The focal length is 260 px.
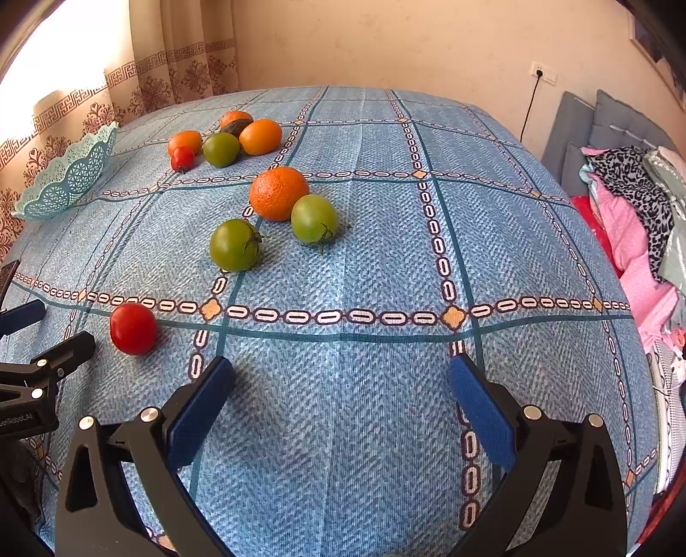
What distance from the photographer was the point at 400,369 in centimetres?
11.2

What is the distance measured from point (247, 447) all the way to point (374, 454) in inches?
2.08

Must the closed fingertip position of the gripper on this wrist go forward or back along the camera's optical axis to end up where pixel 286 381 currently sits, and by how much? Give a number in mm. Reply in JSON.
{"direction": "back", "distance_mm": 19}

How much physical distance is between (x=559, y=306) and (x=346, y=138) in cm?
24.9

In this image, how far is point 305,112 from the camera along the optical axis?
30.0cm

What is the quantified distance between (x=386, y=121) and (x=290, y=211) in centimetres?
21.5

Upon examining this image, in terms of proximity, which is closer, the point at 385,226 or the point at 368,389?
the point at 368,389

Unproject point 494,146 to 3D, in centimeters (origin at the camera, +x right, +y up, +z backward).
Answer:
(19.5, 17.3, -26.0)

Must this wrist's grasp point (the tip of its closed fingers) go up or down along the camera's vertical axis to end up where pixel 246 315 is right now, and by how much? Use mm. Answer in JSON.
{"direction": "up", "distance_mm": 20}

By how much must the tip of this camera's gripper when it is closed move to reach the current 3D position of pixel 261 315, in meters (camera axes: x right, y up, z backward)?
(-0.041, 0.020, -0.001)

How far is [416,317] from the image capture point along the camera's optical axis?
127mm

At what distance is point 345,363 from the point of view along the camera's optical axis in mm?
114

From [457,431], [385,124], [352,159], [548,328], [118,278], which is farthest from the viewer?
[385,124]

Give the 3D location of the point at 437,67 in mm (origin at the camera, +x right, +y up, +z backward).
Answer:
(457, 1014, -875)

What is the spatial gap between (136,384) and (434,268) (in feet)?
0.581

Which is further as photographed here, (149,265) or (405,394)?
(149,265)

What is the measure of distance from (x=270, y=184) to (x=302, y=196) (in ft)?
0.074

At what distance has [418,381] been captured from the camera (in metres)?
0.108

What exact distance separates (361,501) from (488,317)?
0.353ft

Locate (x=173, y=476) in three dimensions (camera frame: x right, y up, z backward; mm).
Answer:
(-39, -45, -40)

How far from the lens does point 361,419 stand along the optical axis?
0.099m

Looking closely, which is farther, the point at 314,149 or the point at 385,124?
the point at 385,124

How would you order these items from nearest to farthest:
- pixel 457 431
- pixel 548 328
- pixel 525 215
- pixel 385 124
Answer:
pixel 457 431
pixel 548 328
pixel 525 215
pixel 385 124

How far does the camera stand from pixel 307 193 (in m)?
0.161

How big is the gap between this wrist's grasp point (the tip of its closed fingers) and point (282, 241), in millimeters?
79

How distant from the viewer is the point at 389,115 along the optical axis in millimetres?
292

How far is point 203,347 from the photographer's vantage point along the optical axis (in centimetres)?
11.8
